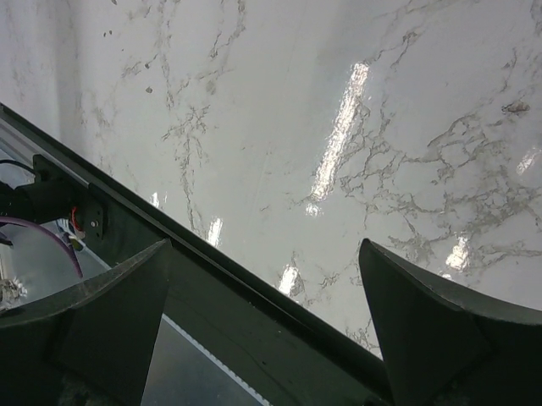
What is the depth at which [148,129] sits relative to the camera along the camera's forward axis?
0.388m

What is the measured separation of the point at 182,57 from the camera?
331 mm

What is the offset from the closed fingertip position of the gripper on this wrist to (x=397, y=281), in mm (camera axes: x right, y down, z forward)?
(43, 4, -42)

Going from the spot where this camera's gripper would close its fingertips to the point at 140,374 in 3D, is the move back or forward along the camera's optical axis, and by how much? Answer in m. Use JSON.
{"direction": "back", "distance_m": 0.036}

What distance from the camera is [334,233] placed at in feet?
0.949

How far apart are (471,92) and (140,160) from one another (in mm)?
354

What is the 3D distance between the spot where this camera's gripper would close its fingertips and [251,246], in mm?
200

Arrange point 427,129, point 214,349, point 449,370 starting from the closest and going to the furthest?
1. point 449,370
2. point 427,129
3. point 214,349

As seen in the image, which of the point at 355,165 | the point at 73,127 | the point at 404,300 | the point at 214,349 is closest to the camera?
the point at 404,300

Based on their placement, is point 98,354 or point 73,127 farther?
point 73,127

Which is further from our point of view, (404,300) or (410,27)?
(410,27)

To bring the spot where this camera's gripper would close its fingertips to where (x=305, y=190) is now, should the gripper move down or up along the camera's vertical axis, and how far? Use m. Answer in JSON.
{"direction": "up", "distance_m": 0.032}

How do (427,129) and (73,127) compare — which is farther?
(73,127)

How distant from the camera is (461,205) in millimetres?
228

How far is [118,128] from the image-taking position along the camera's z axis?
41.9 cm

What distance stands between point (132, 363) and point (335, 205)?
208 millimetres

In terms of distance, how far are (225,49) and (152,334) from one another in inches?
10.19

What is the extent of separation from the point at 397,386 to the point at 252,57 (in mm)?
265

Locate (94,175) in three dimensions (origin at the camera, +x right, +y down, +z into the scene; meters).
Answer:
(-0.259, -0.042, 0.487)

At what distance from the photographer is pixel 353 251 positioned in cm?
28.4

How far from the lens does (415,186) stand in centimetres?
24.2

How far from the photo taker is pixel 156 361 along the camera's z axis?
1.708ft

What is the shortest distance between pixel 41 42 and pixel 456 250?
1.887ft

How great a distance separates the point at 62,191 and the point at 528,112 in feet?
1.831

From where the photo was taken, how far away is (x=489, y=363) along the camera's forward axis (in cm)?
6.3

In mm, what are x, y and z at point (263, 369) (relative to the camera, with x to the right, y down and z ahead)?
(-7, 192, 382)

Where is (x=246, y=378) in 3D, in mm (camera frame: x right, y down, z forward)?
(-28, 215, 404)
